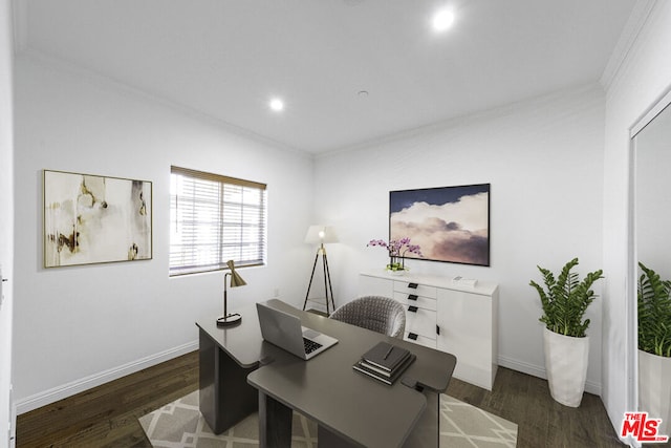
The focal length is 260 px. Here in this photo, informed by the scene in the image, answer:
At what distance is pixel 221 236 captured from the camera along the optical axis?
3242mm

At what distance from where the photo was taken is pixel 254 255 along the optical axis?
143 inches

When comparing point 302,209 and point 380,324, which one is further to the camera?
point 302,209

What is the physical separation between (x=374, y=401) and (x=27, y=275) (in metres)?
2.59

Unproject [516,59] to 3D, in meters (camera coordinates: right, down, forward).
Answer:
(1.31, -1.19, 1.90)

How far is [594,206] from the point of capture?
7.24ft

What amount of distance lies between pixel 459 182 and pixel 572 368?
6.09ft

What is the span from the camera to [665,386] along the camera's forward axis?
1346mm

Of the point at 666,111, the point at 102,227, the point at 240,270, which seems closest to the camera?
the point at 666,111

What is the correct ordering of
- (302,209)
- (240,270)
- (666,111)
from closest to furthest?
(666,111), (240,270), (302,209)

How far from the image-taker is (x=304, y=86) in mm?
2314

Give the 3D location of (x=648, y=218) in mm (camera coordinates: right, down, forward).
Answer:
(1726, -29, 1447)

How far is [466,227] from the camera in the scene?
9.25ft

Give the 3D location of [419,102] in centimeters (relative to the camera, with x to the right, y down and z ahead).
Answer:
(82, -119, 256)

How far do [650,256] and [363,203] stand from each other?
2.75 meters

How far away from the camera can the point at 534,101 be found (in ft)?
8.04

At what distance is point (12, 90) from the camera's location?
1579 mm

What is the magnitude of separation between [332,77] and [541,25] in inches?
54.8

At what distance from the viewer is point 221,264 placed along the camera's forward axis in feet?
10.6

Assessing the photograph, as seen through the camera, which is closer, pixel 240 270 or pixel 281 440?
pixel 281 440

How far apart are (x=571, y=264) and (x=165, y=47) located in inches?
135

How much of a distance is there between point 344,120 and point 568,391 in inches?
125

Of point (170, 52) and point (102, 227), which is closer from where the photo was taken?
point (170, 52)
